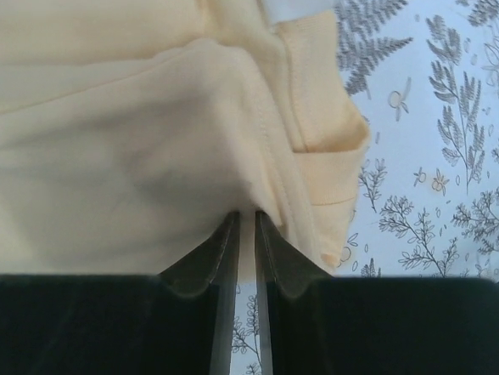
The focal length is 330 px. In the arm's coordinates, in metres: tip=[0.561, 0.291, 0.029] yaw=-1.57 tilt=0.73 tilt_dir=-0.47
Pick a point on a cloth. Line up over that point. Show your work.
Cloth: at (148, 109)
Spot straight below the gripper: (246, 219)
Offset right in the picture: about -0.039 m
Offset up in the picture: about 0.049 m
Picture right, in the arm's axes = (cos(yaw), sin(yaw)) = (cos(-1.57), sin(-1.57)) = (0.001, -1.000)
Picture up, in the arm's axes = (-sin(yaw), cos(yaw)) = (1.000, 0.001)
Move = offset right * picture right + offset up * picture up = -0.039 * (0.001, -1.000) + 0.049 * (1.000, 0.001) = (0.049, 0.039) m
Goal = tip + move = (0.561, 0.291) + (0.049, 0.039) = (0.610, 0.330) m
Length of the move = sqrt(0.049^2 + 0.039^2) = 0.063 m
Lined up already (within 0.02 m)? 0.063 >= 0.02, so no
